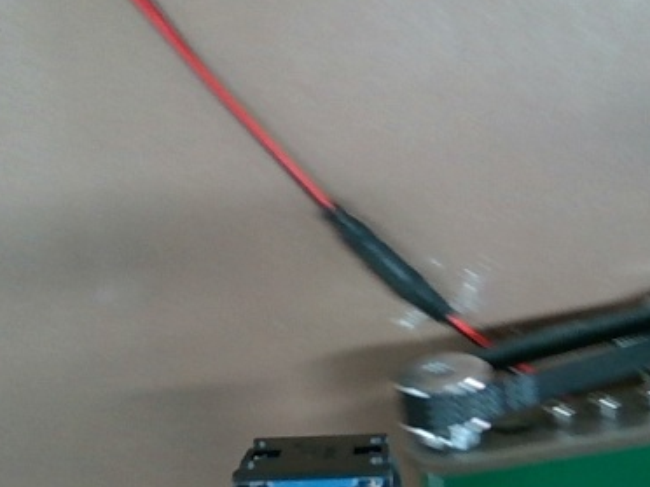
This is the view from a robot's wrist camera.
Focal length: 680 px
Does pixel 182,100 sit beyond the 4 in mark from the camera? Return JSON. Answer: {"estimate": true}
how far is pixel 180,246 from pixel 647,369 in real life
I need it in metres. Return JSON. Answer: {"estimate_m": 0.164}
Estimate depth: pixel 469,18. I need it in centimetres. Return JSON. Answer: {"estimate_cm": 23.2}
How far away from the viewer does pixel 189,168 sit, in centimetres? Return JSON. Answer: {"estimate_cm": 24.2}
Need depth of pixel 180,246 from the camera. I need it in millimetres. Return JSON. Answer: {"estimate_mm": 247}
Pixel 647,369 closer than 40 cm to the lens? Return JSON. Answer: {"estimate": true}
